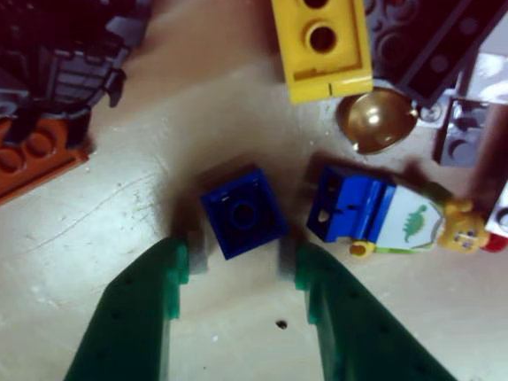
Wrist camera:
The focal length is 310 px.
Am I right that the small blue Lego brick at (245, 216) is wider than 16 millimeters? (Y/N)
Y

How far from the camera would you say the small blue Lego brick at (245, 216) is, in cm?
12.4 centimeters

